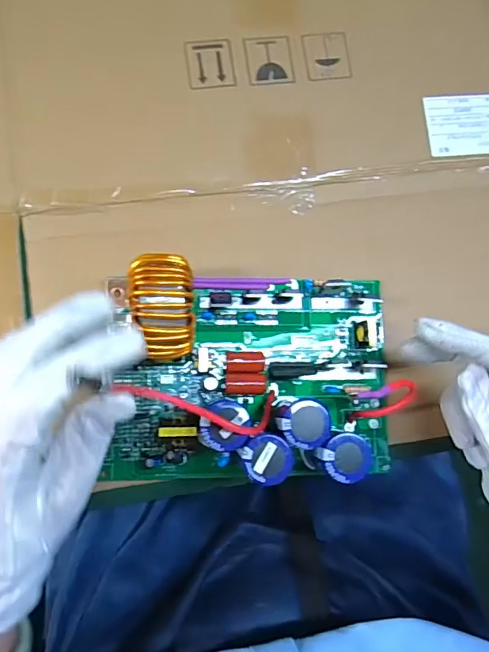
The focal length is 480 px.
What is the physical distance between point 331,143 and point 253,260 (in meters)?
0.11

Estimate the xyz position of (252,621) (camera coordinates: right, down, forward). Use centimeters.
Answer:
(0.6, 22.9, 37.1)

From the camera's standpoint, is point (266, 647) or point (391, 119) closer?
point (266, 647)

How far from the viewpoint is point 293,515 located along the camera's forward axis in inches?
18.30

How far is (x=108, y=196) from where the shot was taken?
348mm

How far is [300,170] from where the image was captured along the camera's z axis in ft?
1.20

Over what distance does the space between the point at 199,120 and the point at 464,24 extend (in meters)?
0.24

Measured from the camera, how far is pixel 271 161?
0.36 metres

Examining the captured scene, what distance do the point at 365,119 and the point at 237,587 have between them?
39.5 centimetres

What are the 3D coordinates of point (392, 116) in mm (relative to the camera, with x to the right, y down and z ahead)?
(116, -165, 377)

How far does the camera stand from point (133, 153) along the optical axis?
35.6 centimetres

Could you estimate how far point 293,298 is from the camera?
346 millimetres

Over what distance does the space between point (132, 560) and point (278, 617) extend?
124 mm

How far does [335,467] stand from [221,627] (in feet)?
0.62

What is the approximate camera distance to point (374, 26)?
0.38 m

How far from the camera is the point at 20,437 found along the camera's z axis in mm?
216

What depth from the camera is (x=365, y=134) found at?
372 millimetres

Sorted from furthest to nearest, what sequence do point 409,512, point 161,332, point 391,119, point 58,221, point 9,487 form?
point 409,512, point 391,119, point 58,221, point 161,332, point 9,487

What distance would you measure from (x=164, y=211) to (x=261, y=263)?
0.265ft

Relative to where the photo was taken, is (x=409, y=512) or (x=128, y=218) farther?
(x=409, y=512)

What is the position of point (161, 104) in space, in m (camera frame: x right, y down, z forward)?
(-0.062, -0.167, 0.361)

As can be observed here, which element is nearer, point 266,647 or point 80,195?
point 266,647

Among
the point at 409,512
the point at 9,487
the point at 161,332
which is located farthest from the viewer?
the point at 409,512
